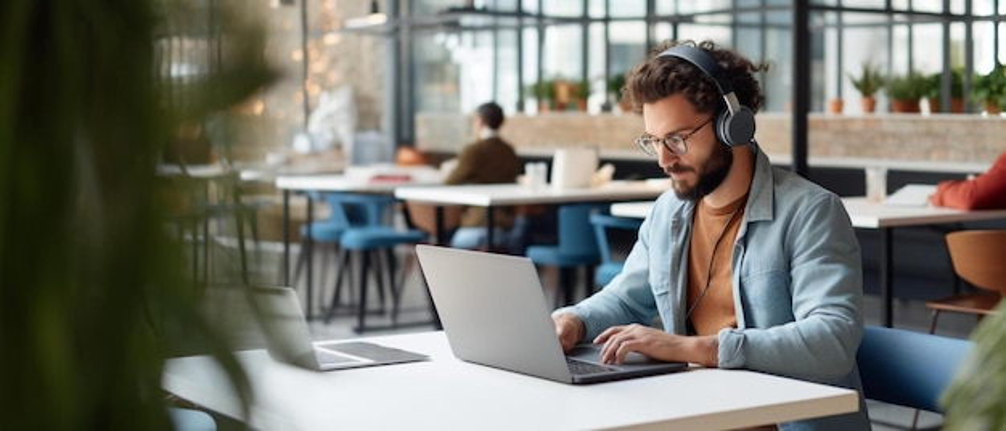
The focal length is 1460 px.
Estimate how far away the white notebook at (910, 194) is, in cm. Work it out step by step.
Edge pixels: (883, 202), (936, 186)
Real size ≈ 24.4 cm
Size in pixels = √((936 − 883)² + (202 − 186)²) = 55 px
Distance = focal length × real size / size in pixels = 1460 × 24.4 / 55 = 647.7 cm
